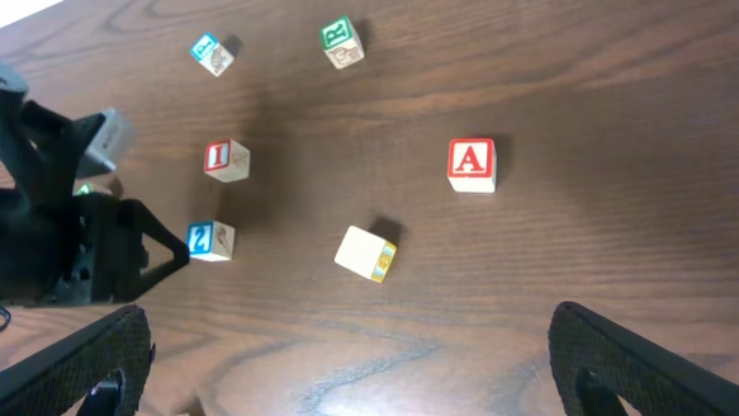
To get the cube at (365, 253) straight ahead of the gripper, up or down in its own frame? Down.
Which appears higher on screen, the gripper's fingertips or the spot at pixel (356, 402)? The gripper's fingertips.
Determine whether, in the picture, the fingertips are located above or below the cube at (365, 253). Below.
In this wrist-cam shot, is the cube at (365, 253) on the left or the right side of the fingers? Right.
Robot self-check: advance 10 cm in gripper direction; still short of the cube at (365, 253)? Yes.
